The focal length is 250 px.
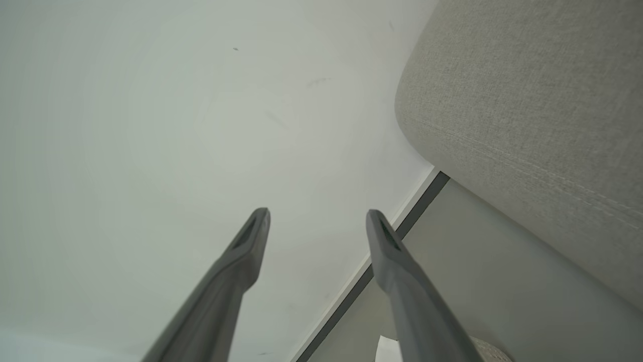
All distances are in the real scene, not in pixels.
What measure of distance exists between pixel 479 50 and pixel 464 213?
44.4cm

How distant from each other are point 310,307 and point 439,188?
563mm

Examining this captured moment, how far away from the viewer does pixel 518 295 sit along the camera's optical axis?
42.3 centimetres

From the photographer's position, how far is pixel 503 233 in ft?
1.605

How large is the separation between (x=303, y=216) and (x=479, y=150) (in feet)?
1.566

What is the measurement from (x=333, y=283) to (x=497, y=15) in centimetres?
73.4

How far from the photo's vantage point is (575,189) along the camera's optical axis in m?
0.149

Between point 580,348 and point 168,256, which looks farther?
point 168,256

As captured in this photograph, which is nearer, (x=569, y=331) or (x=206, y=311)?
(x=206, y=311)

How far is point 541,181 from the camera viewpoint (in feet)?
0.569

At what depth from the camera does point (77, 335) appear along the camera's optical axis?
75.4 cm

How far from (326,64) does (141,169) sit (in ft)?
1.535

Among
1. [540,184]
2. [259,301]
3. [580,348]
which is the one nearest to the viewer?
[540,184]

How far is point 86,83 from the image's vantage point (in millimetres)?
448

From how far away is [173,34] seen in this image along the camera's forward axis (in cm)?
43.2

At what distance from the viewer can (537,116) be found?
0.557 feet

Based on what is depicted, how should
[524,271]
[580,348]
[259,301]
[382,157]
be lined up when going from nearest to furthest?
[580,348] → [524,271] → [382,157] → [259,301]

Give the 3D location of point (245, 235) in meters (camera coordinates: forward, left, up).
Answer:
(0.090, 0.028, -0.013)

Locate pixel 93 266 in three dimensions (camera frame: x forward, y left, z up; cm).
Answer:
(64.2, 62.0, -18.0)

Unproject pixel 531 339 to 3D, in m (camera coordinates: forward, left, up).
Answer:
(0.381, -0.349, -0.229)

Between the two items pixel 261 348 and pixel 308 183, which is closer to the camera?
pixel 308 183

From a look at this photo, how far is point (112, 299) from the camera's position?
27.76 inches

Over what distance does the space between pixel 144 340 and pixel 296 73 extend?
965 mm
